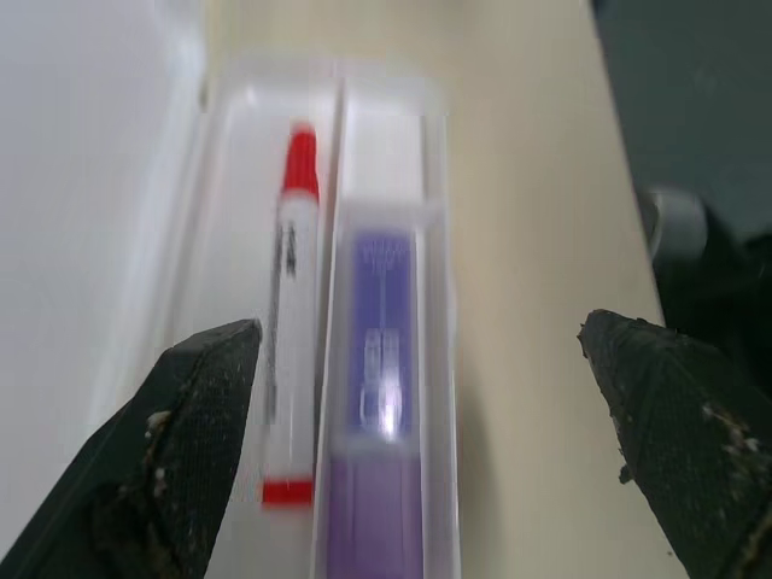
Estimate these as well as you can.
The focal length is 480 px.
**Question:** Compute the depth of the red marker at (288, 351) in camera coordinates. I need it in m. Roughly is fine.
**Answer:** 0.15 m

